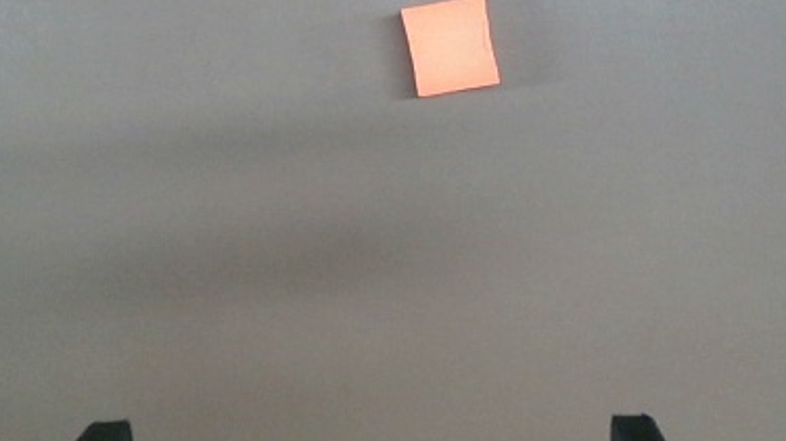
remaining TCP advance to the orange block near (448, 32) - 426 millimeters
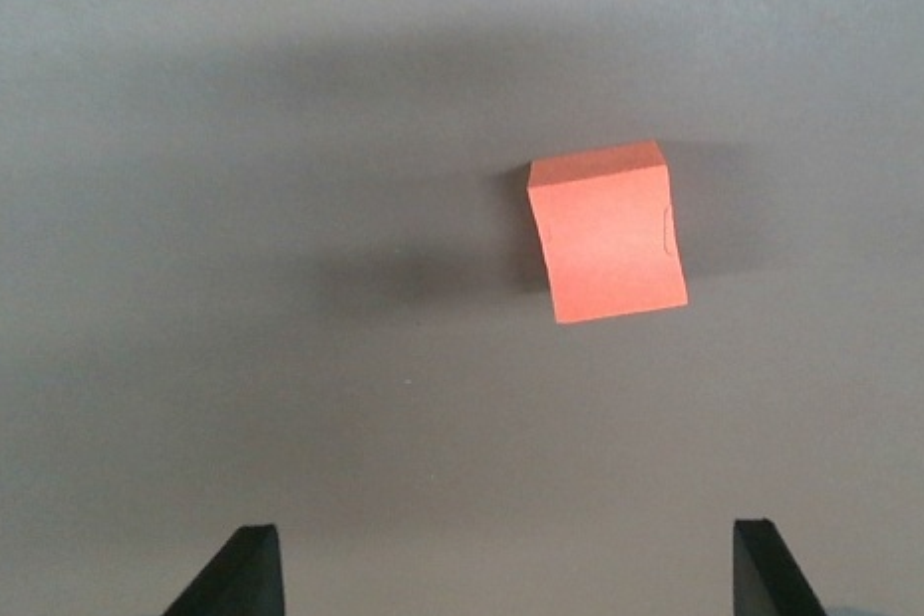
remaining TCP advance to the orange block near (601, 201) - 167 millimeters
